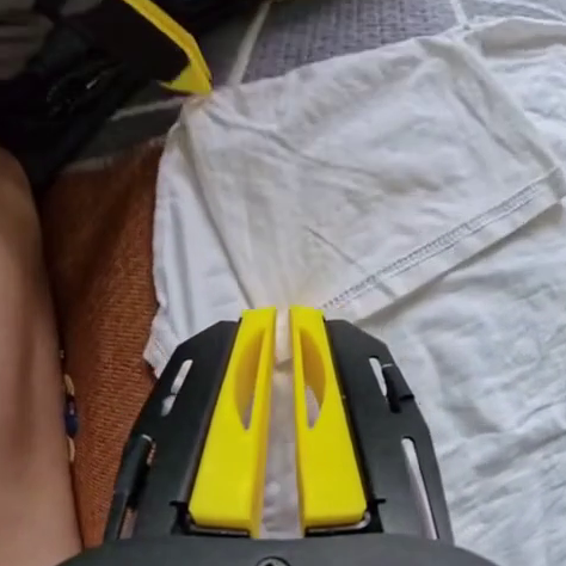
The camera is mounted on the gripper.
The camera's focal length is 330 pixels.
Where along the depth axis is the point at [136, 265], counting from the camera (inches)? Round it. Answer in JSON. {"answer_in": 11}
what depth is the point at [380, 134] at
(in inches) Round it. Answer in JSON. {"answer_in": 10}
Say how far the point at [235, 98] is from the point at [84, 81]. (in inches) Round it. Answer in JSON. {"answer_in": 8}
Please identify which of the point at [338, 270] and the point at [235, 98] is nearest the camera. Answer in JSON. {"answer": "point at [338, 270]"}
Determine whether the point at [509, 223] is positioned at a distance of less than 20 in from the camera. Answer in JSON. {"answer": true}
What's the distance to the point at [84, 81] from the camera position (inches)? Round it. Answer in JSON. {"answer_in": 12}
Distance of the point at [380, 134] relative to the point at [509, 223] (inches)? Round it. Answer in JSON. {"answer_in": 5}
